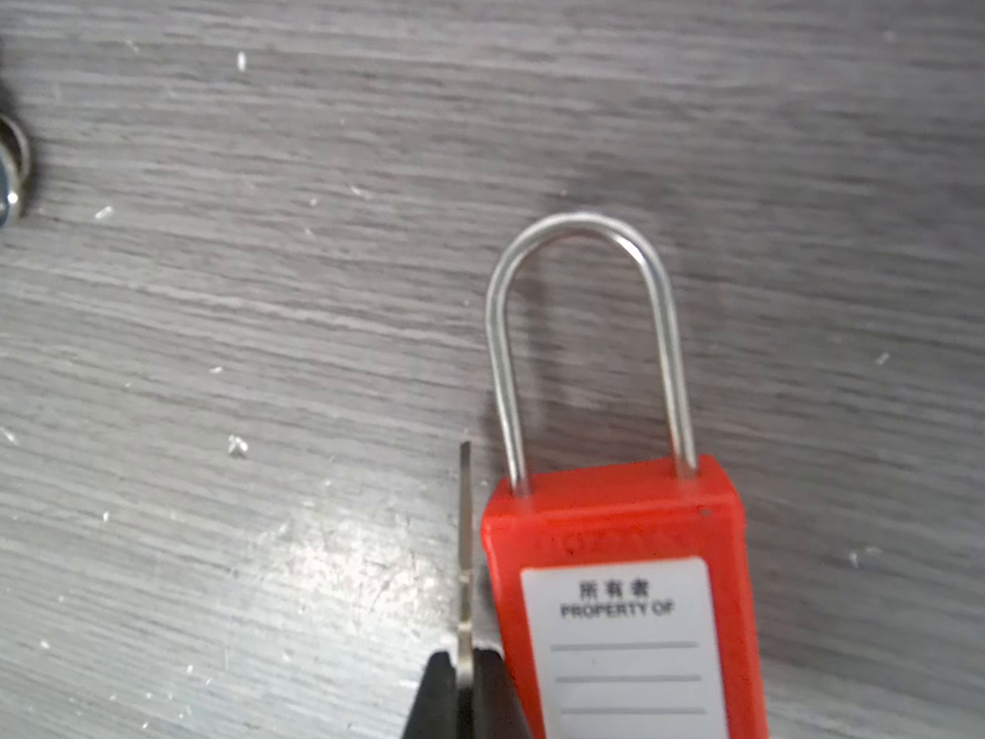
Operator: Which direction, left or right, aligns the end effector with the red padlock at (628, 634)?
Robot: Right.
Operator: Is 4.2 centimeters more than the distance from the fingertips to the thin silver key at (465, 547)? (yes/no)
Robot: Yes.
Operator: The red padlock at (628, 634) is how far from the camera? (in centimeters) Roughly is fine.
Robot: Roughly 8 centimeters.
